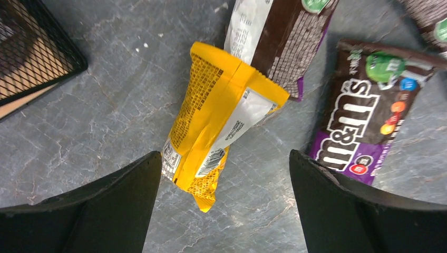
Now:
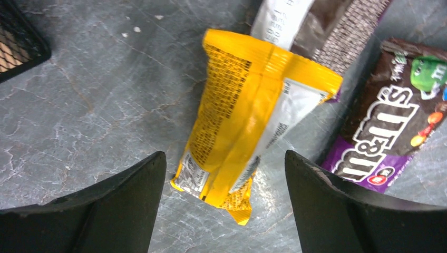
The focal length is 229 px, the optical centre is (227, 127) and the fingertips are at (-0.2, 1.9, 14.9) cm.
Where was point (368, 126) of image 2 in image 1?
[337, 116]
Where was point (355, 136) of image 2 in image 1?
[328, 126]
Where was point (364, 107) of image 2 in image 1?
[333, 100]
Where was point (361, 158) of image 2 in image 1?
[338, 147]
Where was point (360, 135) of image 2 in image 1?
[332, 125]
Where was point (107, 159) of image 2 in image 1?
[128, 150]
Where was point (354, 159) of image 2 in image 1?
[331, 148]
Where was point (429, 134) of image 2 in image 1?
[398, 123]
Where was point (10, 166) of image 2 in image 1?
[59, 155]
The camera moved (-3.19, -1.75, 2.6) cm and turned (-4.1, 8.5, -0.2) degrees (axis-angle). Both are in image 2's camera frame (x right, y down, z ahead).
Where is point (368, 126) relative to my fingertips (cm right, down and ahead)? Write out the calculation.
Same point in image 1: (337, 116)
Lens distortion: small
Without the rotation = (337, 116) rotated by (4.1, -8.5, 0.2) degrees = (298, 101)
Parallax in x = 298 − 368 = -70 px
Pixels from centre = 298 − 227 = 71 px
Depth = (focal length × move right − pixels from centre × move ahead) ÷ parallax = (229 × (-3.19) − 71 × 2.6) ÷ (-70) = (-730.51 − 184.6) ÷ (-70) = -915.11 ÷ (-70) = 13.1 cm
Right of the camera = (x − centre x) × depth ÷ focal length = (368 − 227) × 13.1 ÷ 229 = 8.1 cm
Down from the camera = (y − centre y) × depth ÷ focal length = (126 − 127) × 13.1 ÷ 229 = -0.1 cm
From the fingertips = (right, down, depth) − fingertips = (8.1, -0.1, 13.1) − (-0.2, 1.9, 14.9) = (8.3, -2.0, -1.8) cm
Would closing now pinch that exact spot? no
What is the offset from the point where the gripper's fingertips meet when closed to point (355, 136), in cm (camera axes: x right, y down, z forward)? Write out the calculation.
Same point in image 1: (328, 126)
Lens distortion: small
Without the rotation = (328, 126) rotated by (4.1, -8.5, 0.2) degrees = (290, 110)
Parallax in x = 290 − 355 = -65 px
Pixels from centre = 290 − 227 = 63 px
Depth = (focal length × move right − pixels from centre × move ahead) ÷ parallax = (229 × (-3.19) − 63 × 2.6) ÷ (-65) = (-730.51 − 163.8) ÷ (-65) = -894.31 ÷ (-65) = 13.8 cm
Right of the camera = (x − centre x) × depth ÷ focal length = (355 − 227) × 13.8 ÷ 229 = 7.7 cm
Down from the camera = (y − centre y) × depth ÷ focal length = (136 − 127) × 13.8 ÷ 229 = 0.5 cm
From the fingertips = (right, down, depth) − fingertips = (7.7, 0.5, 13.8) − (-0.2, 1.9, 14.9) = (7.9, -1.4, -1.1) cm
Would closing now pinch that exact spot? no
